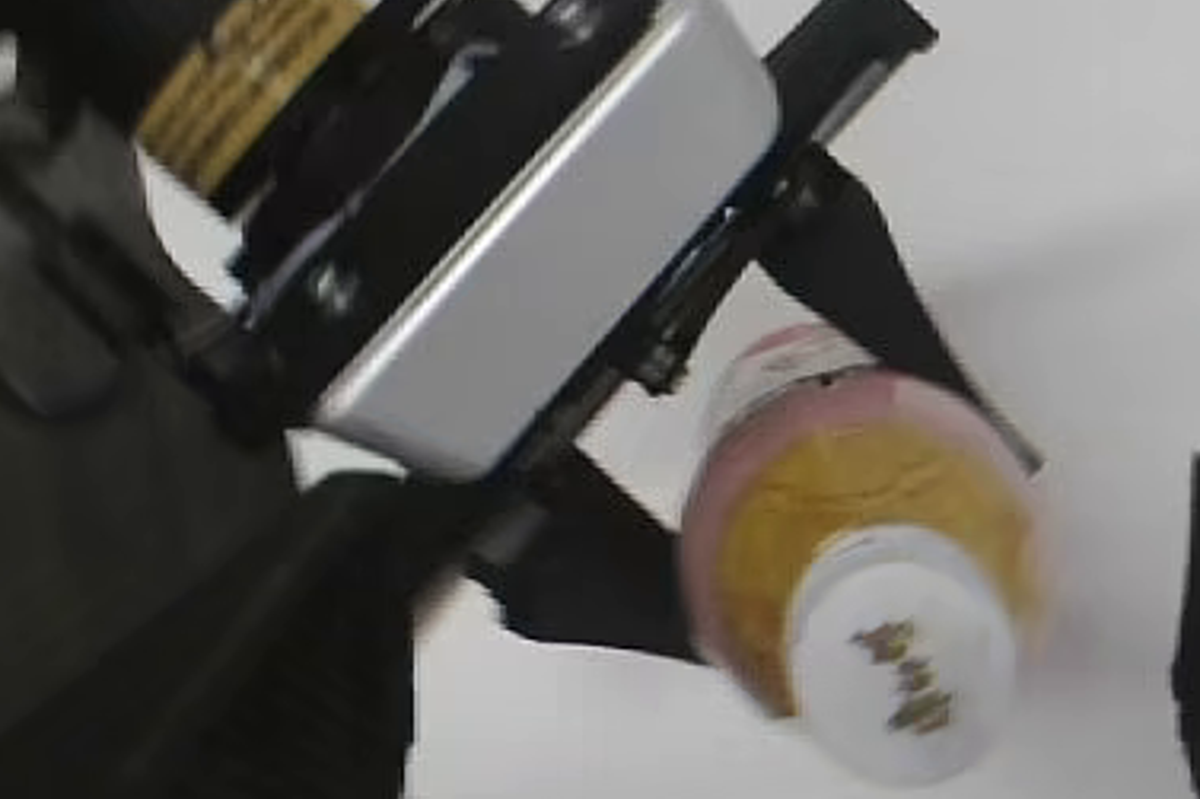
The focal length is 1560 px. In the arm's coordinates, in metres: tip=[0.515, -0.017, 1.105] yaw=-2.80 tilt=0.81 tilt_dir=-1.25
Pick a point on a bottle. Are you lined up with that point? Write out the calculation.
Bottle: pixel (857, 555)
Where the gripper would land if lowered vertically: (782, 695)
Gap right in the picture ~ 0.011 m
Gap up in the picture ~ 0.018 m
Picture right, in the arm's axes = (cos(yaw), sin(yaw)) = (cos(-2.80), sin(-2.80)) = (-0.942, -0.335)
Picture up, in the arm's axes = (-sin(yaw), cos(yaw)) = (0.335, -0.942)
Move = gap right * picture right + gap up * picture up = 0.011 * (-0.942, -0.335) + 0.018 * (0.335, -0.942) = (-0.004, -0.021) m
Target = tip + move = (0.515, -0.017) + (-0.004, -0.021) = (0.511, -0.038) m
Length of the move = sqrt((-0.004)**2 + (-0.021)**2) = 0.021 m
Lined up (within 0.02 m)? 0.021 >= 0.02, so no
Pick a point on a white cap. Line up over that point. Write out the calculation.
White cap: pixel (899, 625)
Where the gripper would land if lowered vertically: (782, 695)
Gap right in the picture ~ 0.014 m
Gap up in the picture ~ 0.008 m
Picture right, in the arm's axes = (cos(yaw), sin(yaw)) = (cos(-2.80), sin(-2.80)) = (-0.942, -0.335)
Picture up, in the arm's axes = (-sin(yaw), cos(yaw)) = (0.335, -0.942)
Move = gap right * picture right + gap up * picture up = 0.014 * (-0.942, -0.335) + 0.008 * (0.335, -0.942) = (-0.011, -0.012) m
Target = tip + move = (0.515, -0.017) + (-0.011, -0.012) = (0.504, -0.029) m
Length of the move = sqrt((-0.011)**2 + (-0.012)**2) = 0.016 m
Lined up already (within 0.02 m)? 0.016 < 0.02, so yes
